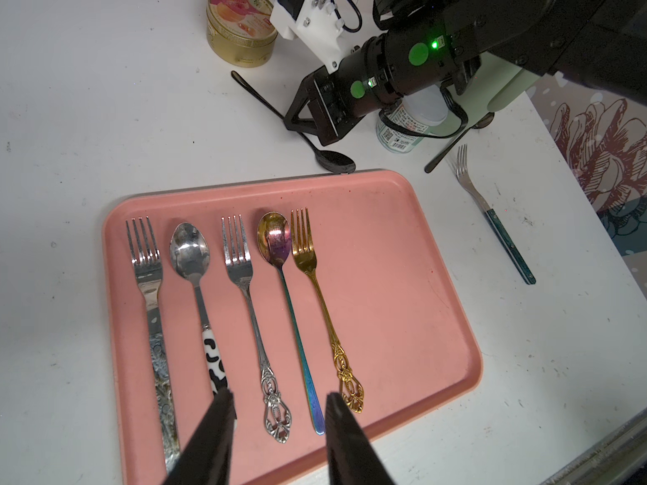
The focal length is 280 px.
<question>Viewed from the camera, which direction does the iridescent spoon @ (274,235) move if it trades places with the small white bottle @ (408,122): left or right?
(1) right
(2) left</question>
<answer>(1) right</answer>
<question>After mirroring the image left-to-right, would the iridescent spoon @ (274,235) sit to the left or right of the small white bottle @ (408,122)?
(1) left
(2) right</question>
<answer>(2) right</answer>
